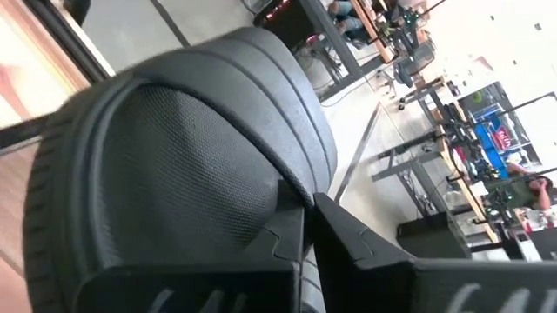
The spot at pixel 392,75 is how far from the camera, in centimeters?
552.3 centimeters
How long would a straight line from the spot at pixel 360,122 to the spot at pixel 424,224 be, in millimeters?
1514 millimeters
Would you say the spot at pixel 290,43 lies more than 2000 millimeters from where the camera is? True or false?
true
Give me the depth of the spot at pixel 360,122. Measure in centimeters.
386.4 centimeters
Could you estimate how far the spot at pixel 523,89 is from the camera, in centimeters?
415.7 centimeters
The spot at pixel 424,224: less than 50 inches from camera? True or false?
false
